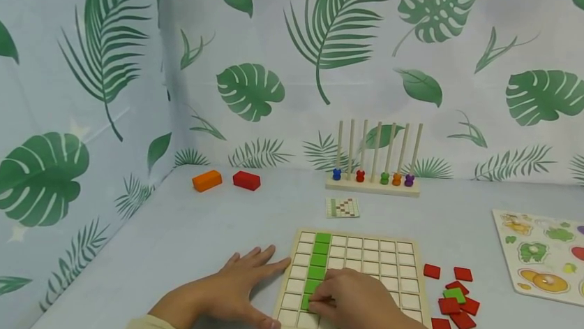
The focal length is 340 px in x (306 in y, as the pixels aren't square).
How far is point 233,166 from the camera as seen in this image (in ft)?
2.830

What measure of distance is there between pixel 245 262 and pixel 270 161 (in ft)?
1.118

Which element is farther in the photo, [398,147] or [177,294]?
[398,147]

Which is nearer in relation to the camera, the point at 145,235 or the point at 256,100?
the point at 145,235

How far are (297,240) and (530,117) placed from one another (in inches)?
21.60

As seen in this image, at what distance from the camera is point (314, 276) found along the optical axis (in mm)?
544

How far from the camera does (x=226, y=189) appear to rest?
2.552ft

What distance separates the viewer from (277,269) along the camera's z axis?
0.544 meters

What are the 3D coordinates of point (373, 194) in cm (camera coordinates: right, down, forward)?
(18.0, 7.4, 73.8)

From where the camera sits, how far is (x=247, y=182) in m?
0.777

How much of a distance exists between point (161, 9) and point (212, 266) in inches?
21.37

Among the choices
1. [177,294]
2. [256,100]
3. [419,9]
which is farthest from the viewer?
[256,100]

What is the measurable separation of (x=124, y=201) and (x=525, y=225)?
774 millimetres

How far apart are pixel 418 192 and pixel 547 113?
0.305 metres

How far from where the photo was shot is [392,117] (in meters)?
0.705

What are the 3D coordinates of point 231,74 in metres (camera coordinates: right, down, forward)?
(-0.125, -0.206, 0.702)

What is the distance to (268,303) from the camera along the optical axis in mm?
506

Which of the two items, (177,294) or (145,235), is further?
(145,235)

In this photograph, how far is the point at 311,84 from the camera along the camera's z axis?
2.288ft

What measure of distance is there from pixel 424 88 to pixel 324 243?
0.388 m

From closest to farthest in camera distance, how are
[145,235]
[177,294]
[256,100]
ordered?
[177,294], [145,235], [256,100]

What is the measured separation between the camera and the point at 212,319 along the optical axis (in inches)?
18.23

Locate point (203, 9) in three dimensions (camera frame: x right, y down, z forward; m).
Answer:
(-0.164, -0.318, 0.633)
